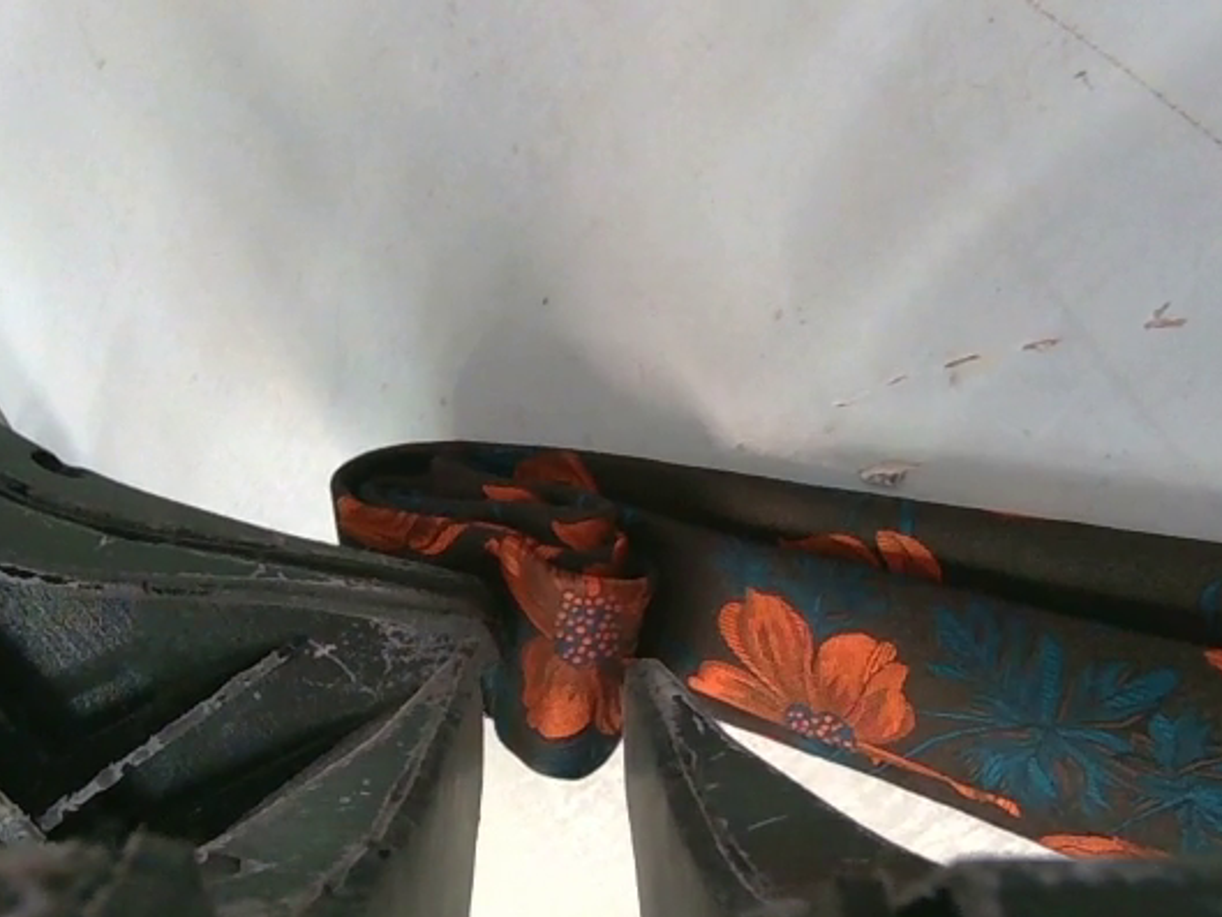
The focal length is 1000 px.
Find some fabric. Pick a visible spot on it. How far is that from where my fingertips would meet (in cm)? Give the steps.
Where the fingertips would meet: pixel (548, 675), depth ≈ 14.9 cm
Fabric: pixel (1153, 694), depth ≈ 13.2 cm
Forward = object depth - fingertip depth = 13.2 - 14.9 = -1.7 cm
Right of the fingertips ≈ 8.1 cm
Down from the fingertips ≈ 0.1 cm
Distance = √(forward² + right² + down²) = √((-1.7)² + 8.1² + 0.1²) = 8.3 cm
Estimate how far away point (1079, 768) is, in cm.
14.0
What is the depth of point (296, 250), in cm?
23.6
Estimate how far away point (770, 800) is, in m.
0.090
